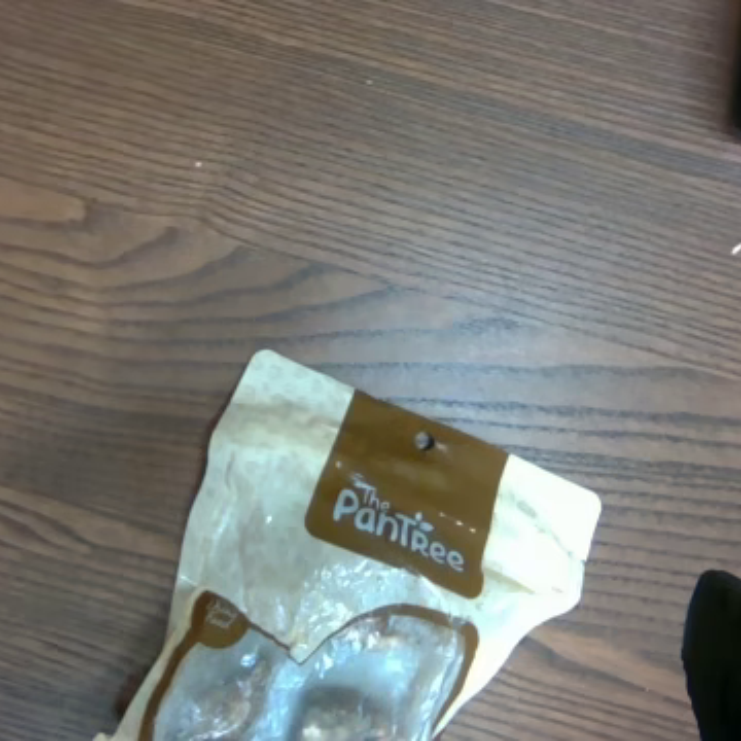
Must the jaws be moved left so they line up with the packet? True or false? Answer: false
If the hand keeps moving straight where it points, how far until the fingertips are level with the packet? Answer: approx. 13.9 cm
